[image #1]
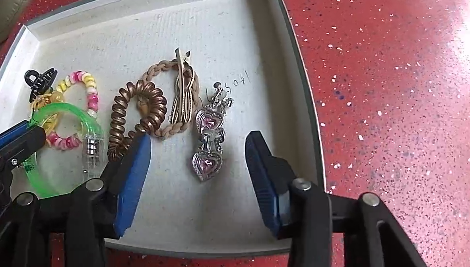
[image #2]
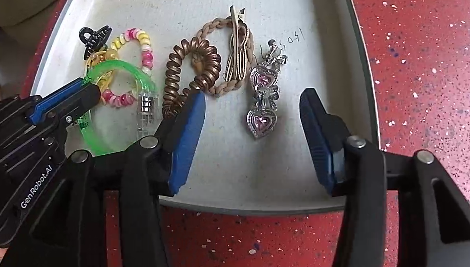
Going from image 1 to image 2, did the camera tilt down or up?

down

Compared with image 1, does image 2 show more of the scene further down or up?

down

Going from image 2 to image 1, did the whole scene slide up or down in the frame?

down

